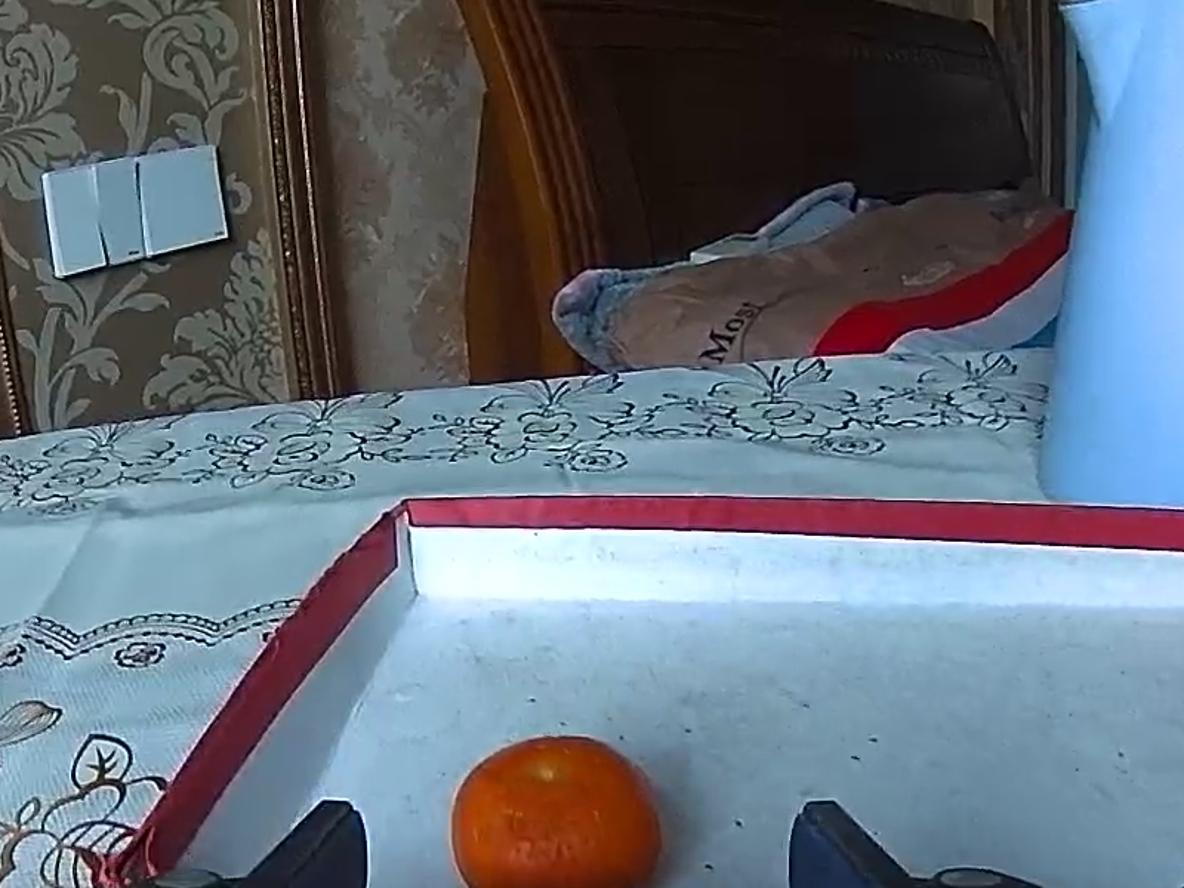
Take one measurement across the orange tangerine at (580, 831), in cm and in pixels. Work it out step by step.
Real span ≈ 4.5 cm
Endpoints: (450, 831), (663, 831)
Apparent span = 663 − 450 = 213 px
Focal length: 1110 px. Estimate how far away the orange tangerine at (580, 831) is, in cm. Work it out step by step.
Depth = focal length × real span ÷ apparent span = 1110 × 4.5 ÷ 213 = 23.5 cm
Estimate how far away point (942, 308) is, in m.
1.21
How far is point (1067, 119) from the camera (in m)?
3.20
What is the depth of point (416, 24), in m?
1.12
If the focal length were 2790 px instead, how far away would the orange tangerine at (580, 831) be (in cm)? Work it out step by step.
Depth = focal length × real span ÷ apparent span = 2790 × 4.5 ÷ 213 = 58.9 cm
